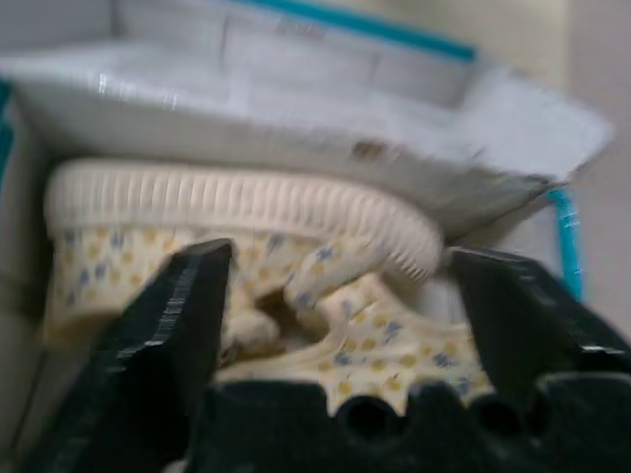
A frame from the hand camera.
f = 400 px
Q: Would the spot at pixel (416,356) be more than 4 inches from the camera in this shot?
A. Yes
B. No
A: A.
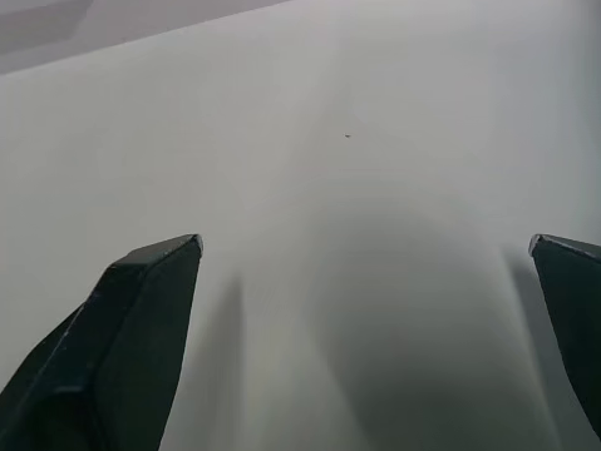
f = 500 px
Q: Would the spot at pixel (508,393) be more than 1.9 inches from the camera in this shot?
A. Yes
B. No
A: A.
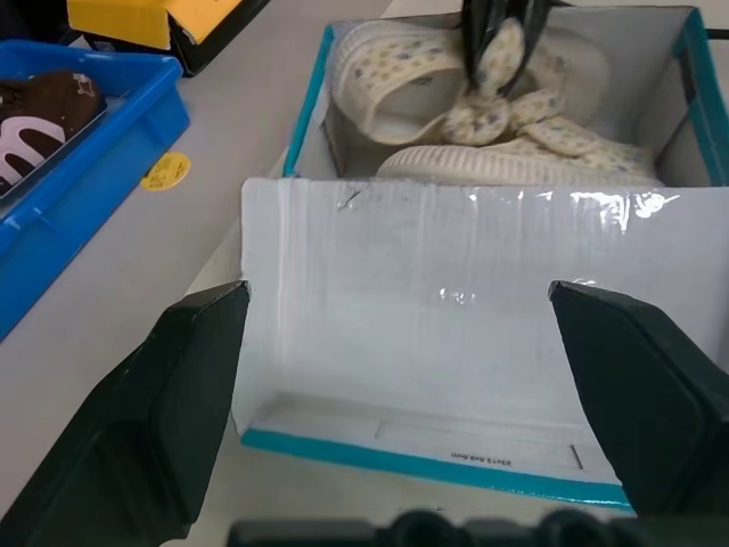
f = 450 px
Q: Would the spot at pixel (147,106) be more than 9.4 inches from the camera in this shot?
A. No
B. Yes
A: B.
